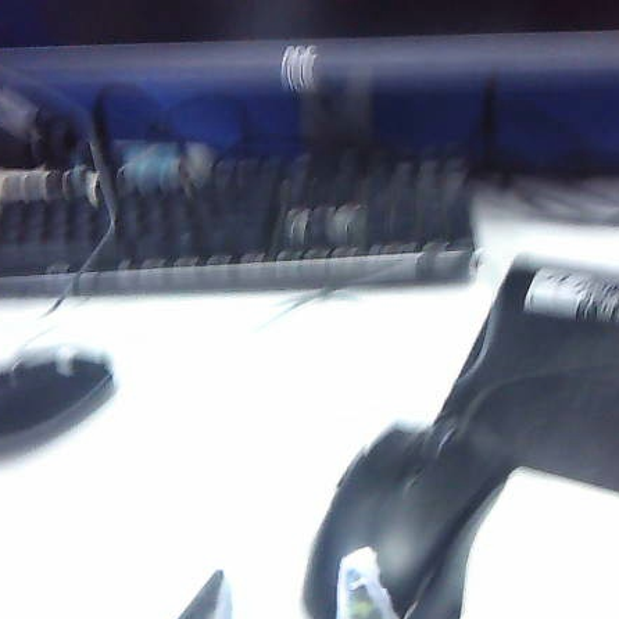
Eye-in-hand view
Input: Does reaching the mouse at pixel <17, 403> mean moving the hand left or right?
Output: left
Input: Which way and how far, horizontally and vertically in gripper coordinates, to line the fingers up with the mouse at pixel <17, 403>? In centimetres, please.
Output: left 15.6 centimetres, down 11.2 centimetres
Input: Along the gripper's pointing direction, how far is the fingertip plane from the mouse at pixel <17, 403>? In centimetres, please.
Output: 18.3 centimetres
